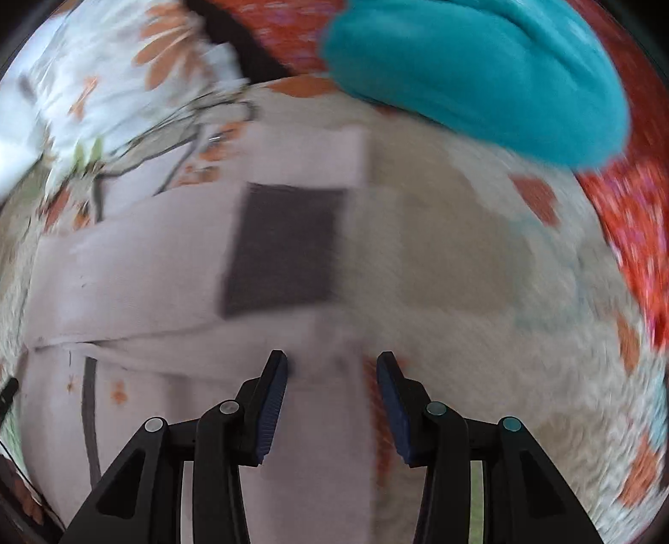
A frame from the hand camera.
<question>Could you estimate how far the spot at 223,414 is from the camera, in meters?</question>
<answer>0.061m</answer>
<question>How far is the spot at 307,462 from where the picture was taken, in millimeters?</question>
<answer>107mm</answer>
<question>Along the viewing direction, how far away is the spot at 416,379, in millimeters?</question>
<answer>131mm</answer>
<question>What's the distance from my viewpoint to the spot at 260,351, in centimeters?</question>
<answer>12.9cm</answer>
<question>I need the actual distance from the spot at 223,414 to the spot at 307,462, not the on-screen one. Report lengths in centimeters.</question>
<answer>7.6cm</answer>
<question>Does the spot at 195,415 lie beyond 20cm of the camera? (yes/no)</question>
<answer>no</answer>
